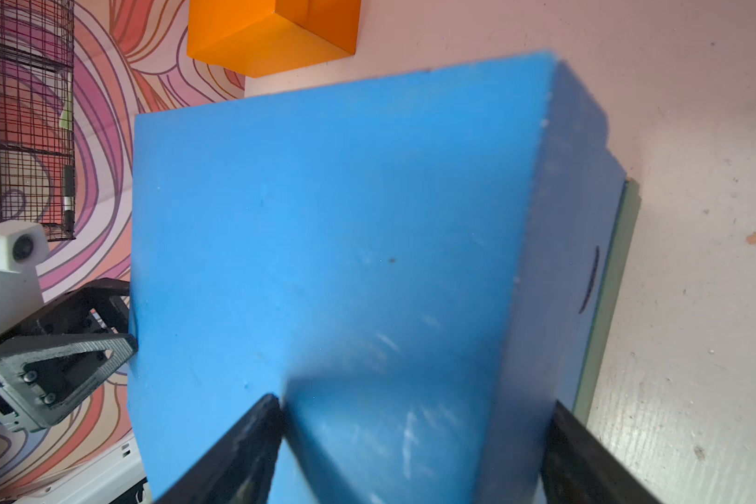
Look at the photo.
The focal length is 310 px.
Q1. Along the direction of approach, how far does the orange box at pixel 274,7 lie ahead of the tips? (in centimeters) A rough figure will do. Tell me briefly.
A1. 36 centimetres along the approach axis.

Q2. I'm aiming for the orange box at pixel 274,7: left or right from here? Answer in a sentence.
A2. That's left.

